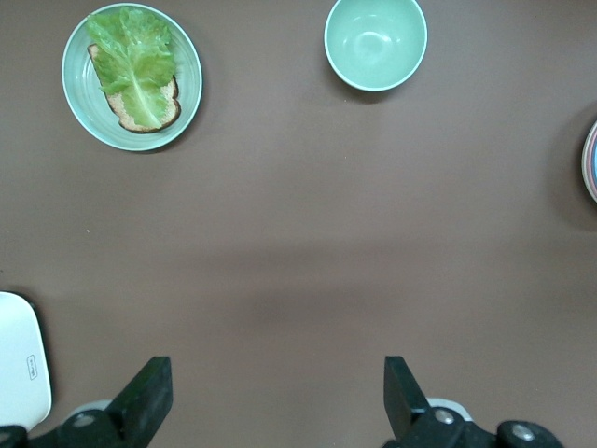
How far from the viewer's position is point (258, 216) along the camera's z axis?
557 mm

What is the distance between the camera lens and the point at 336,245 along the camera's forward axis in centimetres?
56.1

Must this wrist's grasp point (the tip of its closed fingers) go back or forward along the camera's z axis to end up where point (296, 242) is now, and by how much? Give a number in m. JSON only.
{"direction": "forward", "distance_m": 0.397}

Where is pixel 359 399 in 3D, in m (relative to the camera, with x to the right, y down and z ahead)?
(0.097, 0.287, 0.601)

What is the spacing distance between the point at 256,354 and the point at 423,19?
550mm

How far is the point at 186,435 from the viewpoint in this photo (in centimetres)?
61.6

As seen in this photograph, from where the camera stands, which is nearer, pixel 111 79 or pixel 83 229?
pixel 111 79

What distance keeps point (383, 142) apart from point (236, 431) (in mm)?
535

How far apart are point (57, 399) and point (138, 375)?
2.104 feet

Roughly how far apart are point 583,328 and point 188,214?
0.66 metres

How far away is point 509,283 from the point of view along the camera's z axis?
56.8 centimetres

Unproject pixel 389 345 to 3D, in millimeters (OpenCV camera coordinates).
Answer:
(143, 191, 585)

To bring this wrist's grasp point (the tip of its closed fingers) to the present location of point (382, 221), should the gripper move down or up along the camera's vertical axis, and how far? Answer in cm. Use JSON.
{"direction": "up", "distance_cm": 7.2}

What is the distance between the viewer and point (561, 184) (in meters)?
0.55

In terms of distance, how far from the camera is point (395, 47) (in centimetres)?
50.7

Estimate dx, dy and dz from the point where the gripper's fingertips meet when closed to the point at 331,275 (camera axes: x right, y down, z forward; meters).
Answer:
(0.058, 0.013, 0.404)

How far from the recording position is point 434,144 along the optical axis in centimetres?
53.8

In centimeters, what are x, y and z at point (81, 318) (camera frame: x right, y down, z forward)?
(-36.0, 14.9, 58.7)

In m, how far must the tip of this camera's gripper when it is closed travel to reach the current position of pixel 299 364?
0.46

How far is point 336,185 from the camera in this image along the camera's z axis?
54.8 centimetres

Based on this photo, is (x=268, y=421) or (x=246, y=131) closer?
(x=246, y=131)

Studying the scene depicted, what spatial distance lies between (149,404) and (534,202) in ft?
1.96

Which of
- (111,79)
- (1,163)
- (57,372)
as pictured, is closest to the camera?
(111,79)

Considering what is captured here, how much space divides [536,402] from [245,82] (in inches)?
27.36

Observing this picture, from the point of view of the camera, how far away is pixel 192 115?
0.52 m

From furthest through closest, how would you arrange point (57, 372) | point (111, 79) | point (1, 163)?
point (57, 372) → point (1, 163) → point (111, 79)
